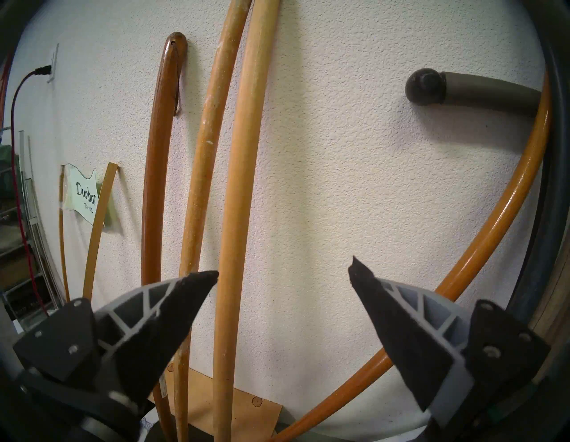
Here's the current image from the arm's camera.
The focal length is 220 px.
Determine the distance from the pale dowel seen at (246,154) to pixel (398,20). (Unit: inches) 9.4 in
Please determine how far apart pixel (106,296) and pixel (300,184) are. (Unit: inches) 28.9 in
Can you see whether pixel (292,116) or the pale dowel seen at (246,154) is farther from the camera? pixel (292,116)
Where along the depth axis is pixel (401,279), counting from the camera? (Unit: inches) 11.7 in
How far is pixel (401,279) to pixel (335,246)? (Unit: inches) 4.2 in
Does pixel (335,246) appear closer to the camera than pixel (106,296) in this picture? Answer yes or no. yes
